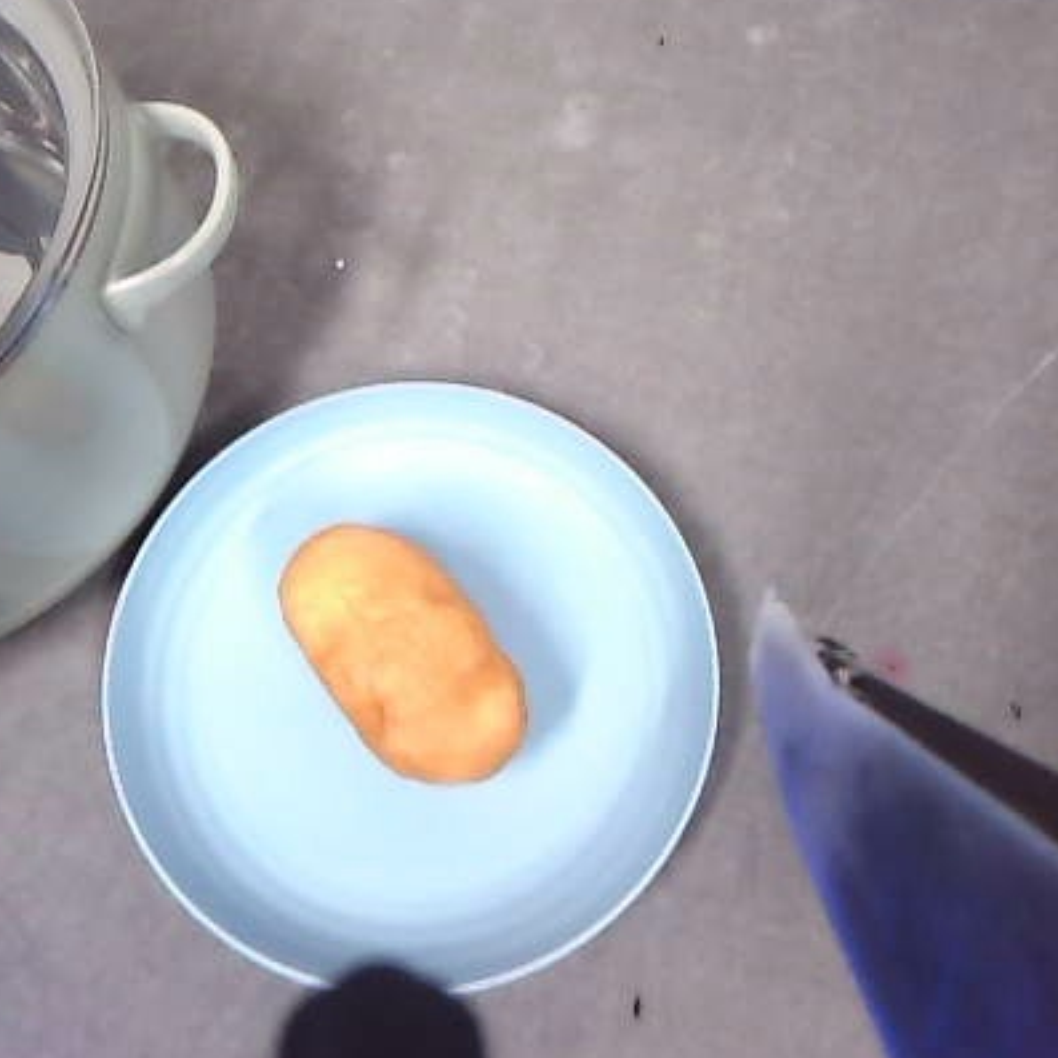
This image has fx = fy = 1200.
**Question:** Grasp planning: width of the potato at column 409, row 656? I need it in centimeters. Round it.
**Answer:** Approx. 5 cm

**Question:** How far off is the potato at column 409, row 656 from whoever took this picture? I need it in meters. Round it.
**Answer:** Approx. 0.35 m

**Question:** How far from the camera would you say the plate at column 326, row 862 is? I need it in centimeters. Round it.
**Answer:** Approx. 38 cm

